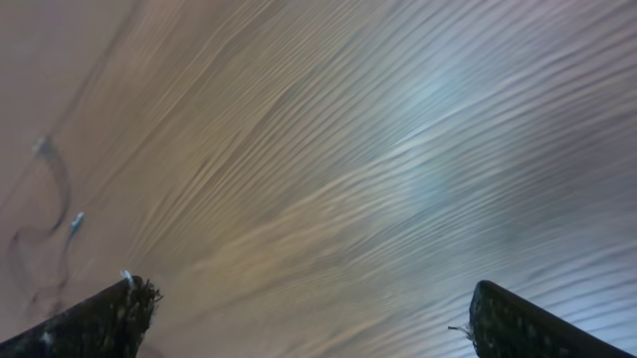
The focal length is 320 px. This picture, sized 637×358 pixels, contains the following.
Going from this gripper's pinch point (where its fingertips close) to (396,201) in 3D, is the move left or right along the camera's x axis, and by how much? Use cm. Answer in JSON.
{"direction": "right", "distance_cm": 8.5}

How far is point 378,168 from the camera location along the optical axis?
0.343 meters

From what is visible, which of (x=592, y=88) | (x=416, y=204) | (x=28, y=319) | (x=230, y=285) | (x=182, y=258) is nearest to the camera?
(x=592, y=88)

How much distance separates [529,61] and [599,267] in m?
0.182

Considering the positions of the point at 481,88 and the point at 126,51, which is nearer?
the point at 481,88

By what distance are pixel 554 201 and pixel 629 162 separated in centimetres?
5.6

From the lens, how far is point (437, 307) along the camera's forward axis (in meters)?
0.337

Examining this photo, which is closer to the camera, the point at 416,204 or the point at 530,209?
the point at 530,209

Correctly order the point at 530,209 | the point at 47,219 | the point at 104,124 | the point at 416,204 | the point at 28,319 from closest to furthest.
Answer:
the point at 530,209
the point at 416,204
the point at 104,124
the point at 47,219
the point at 28,319

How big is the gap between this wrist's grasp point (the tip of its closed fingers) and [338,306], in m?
0.324

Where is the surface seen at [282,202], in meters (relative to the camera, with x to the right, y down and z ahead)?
(-0.042, 0.031, 0.408)

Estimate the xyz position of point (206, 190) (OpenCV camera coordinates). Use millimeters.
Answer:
(-158, 19, 467)

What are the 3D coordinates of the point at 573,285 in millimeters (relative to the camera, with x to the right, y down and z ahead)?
(225, 94, 278)

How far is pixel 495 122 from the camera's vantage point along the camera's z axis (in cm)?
28.7

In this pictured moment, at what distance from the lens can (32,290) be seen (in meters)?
0.806

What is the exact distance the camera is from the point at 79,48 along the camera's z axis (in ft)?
1.643

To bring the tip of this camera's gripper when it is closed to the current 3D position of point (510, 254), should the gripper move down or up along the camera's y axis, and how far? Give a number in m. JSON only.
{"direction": "down", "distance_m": 0.036}

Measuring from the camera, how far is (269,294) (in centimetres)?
44.3

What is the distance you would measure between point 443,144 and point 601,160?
0.121 m

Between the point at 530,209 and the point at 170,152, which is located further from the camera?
the point at 170,152

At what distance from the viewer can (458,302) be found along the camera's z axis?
1.070 ft

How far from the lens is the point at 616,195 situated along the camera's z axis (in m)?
0.256

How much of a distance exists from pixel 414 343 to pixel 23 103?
2.338ft

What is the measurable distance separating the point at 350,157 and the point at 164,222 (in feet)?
1.123

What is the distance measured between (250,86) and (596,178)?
360 millimetres

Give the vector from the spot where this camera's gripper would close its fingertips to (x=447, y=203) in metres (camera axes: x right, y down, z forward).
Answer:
(0.129, -0.009, 0.222)

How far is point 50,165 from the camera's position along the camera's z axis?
667mm
